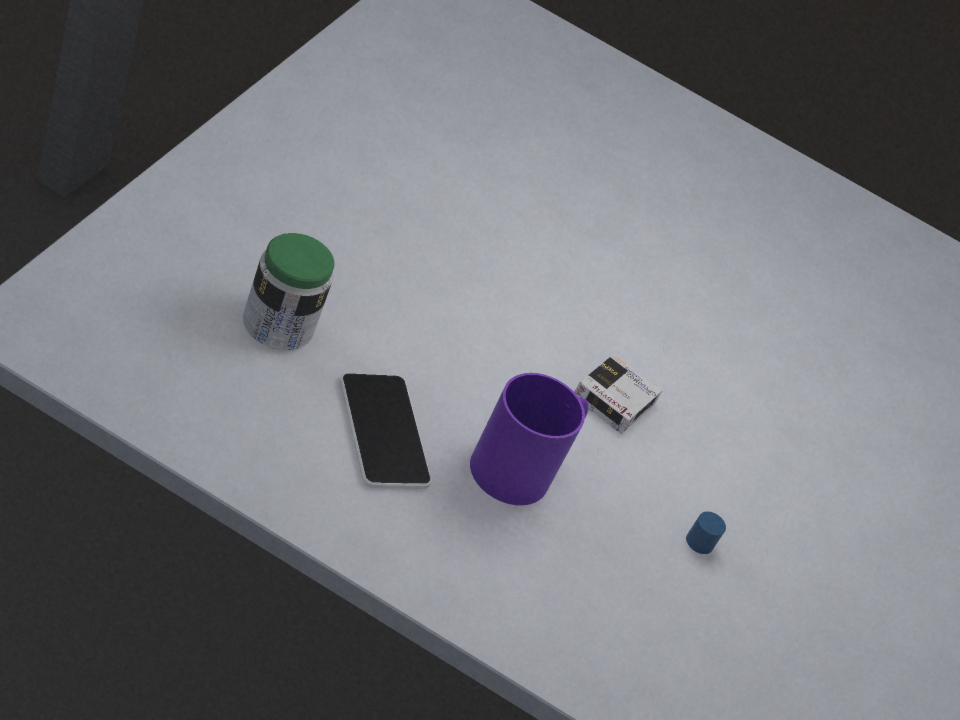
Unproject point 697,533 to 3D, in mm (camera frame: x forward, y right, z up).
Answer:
(1786, 234, -186)

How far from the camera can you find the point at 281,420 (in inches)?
68.48

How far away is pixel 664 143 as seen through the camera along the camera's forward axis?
2330 millimetres

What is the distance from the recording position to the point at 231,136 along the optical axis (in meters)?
2.037

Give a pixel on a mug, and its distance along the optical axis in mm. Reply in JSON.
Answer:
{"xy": [521, 451], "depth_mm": 1706}

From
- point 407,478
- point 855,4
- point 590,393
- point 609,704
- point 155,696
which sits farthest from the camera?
point 855,4

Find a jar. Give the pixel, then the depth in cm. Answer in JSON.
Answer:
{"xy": [289, 291], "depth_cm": 174.4}

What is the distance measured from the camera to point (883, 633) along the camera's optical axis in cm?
180.3

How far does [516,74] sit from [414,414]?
2.347 ft

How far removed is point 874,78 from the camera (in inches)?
179.72

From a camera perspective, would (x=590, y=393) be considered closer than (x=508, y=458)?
No

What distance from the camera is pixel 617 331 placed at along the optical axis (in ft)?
6.606

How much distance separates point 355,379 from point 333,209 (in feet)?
0.941

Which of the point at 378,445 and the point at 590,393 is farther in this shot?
the point at 590,393

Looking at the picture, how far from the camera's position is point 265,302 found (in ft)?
5.788

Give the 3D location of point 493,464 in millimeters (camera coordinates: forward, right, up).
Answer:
(1736, 14, -109)

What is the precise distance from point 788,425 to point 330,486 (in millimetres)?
603

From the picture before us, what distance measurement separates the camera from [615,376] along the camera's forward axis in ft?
6.288

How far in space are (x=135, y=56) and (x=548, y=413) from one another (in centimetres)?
211.4
